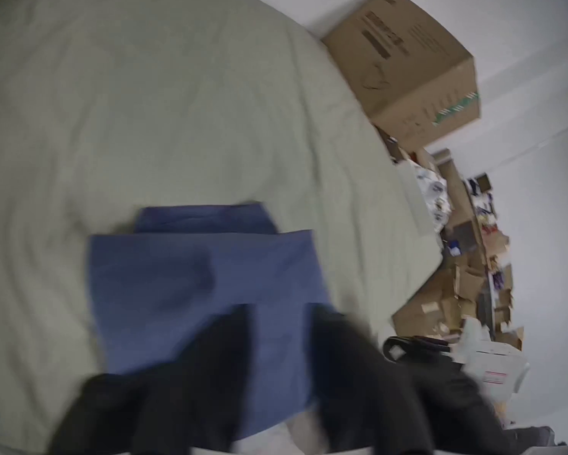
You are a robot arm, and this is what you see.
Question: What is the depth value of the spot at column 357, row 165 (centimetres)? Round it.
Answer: 47 cm

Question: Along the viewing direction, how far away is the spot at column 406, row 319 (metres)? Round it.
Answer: 1.24 m

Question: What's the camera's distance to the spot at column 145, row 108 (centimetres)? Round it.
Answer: 18 cm

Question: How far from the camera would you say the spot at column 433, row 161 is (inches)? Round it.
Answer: 54 in

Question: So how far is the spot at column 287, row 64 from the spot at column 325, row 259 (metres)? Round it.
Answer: 0.47 m

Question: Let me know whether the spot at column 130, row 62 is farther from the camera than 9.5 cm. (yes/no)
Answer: Yes

